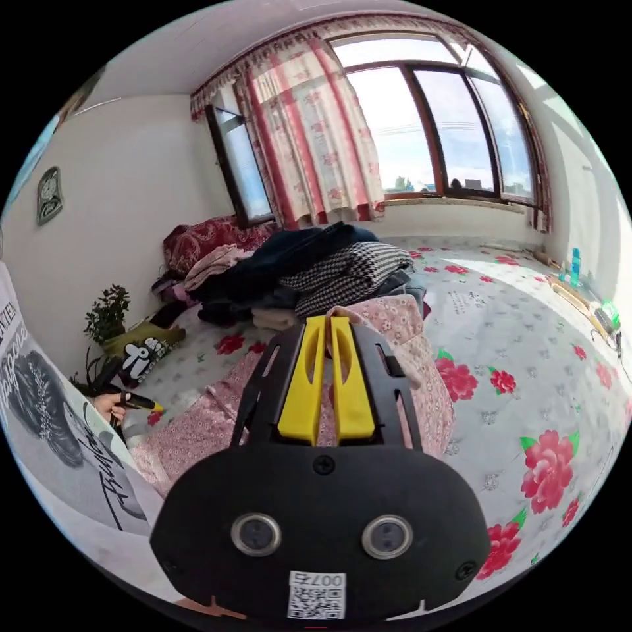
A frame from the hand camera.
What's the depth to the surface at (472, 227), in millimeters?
From where the picture was taken, the surface at (472, 227) is about 1096 mm away.
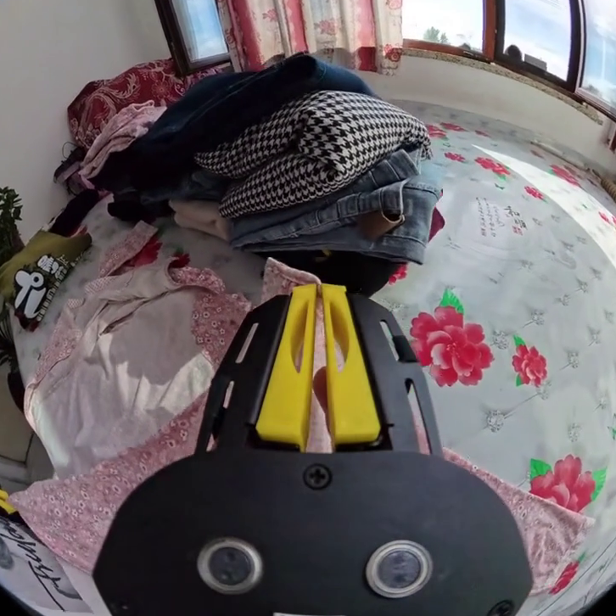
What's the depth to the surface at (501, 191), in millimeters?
From where the picture was taken, the surface at (501, 191) is about 522 mm away.
